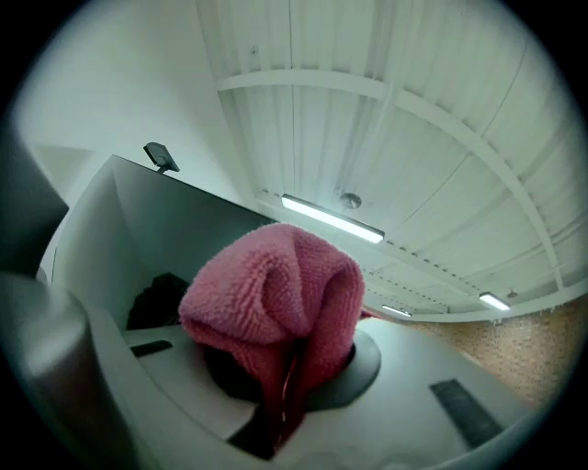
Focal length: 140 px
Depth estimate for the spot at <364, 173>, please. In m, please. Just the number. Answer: 1.21
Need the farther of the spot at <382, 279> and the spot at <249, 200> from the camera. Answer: spot at <382, 279>
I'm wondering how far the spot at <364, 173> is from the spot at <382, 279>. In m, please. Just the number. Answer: 2.81
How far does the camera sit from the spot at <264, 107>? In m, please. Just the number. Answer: 1.08
